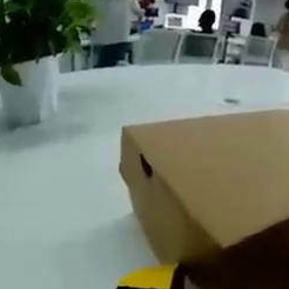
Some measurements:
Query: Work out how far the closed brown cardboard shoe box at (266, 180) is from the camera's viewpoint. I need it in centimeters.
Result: 11.4
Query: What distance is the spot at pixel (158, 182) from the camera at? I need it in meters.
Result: 0.126
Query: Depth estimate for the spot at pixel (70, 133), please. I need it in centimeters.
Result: 43.9
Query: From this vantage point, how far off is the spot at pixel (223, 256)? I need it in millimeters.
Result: 82
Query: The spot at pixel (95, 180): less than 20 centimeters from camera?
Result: no
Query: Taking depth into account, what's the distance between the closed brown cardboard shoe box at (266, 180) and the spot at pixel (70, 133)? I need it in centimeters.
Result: 38.3
